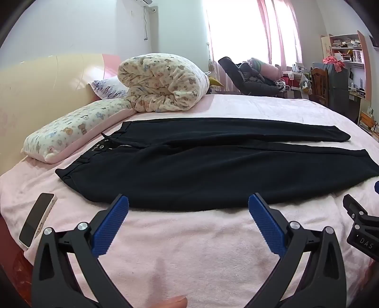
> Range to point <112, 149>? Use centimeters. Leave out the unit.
36.8
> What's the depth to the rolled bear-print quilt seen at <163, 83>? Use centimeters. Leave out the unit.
68.8
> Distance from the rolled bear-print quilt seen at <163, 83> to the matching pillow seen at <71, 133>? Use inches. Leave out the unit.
20.1
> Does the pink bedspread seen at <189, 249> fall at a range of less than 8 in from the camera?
Yes.
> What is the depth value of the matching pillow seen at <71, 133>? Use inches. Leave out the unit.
14.5
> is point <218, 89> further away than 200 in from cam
No.
